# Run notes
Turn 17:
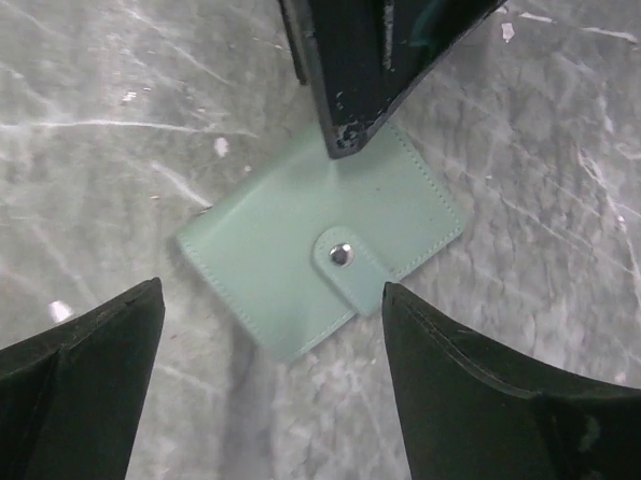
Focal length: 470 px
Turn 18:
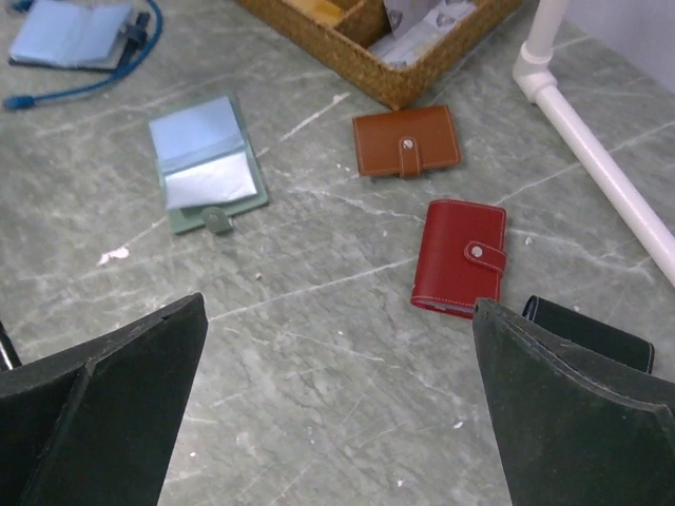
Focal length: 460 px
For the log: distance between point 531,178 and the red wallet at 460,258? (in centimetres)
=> 13.1 cm
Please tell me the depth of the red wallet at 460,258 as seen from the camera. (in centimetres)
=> 41.7 cm
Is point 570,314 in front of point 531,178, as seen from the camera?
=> yes
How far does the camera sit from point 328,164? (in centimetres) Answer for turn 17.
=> 20.4 cm
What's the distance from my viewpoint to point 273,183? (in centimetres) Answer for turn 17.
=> 20.3 cm
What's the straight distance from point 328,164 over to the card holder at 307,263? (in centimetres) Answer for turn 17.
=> 4.5 cm
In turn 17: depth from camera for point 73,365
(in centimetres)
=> 8.6 cm
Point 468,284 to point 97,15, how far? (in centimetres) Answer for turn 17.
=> 21.0 cm
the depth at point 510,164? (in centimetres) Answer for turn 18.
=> 47.5 cm
